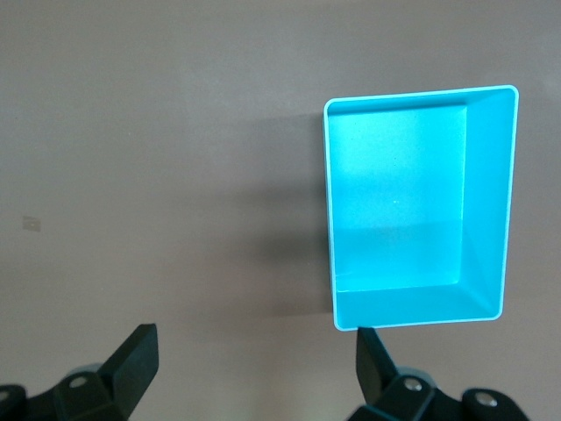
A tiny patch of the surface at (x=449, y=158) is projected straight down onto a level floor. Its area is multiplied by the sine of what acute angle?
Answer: 90 degrees
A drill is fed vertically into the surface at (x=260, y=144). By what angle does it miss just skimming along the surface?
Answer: 90 degrees
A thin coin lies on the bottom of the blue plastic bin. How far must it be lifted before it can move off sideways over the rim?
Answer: 9.8 centimetres
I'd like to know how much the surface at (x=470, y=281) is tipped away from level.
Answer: 87 degrees
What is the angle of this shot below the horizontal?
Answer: 78 degrees
